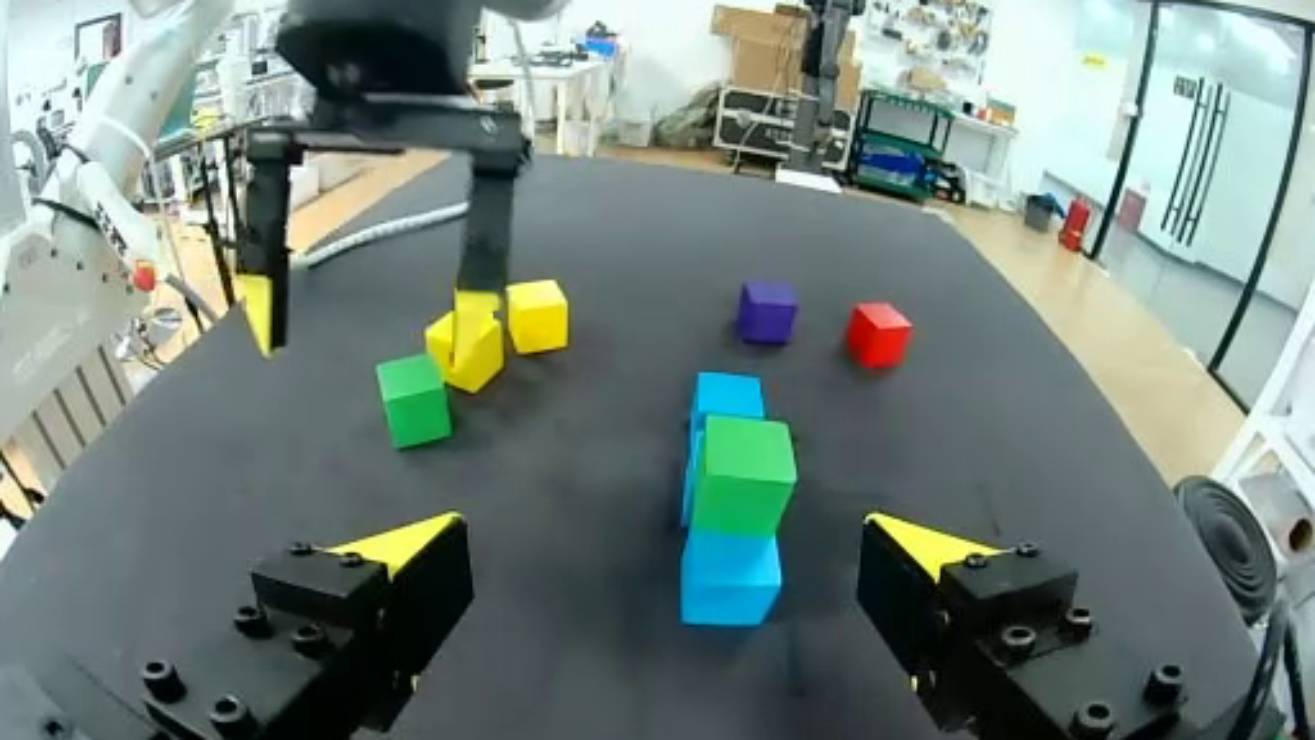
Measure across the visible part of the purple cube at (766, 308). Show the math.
Real size ≈ 4.1 cm
Endpoints: (766, 281), (766, 345)
Size in the image = 345 - 281 = 64 px
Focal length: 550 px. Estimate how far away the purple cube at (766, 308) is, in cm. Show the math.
Depth = focal length × real size / size in the image = 550 × 4.1 / 64 = 35.2 cm
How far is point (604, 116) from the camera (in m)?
3.796
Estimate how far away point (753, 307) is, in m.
0.337
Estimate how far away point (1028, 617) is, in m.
0.061
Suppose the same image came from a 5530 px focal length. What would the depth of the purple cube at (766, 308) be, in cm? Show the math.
Depth = focal length × real size / size in the image = 5530 × 4.1 / 64 = 354.3 cm
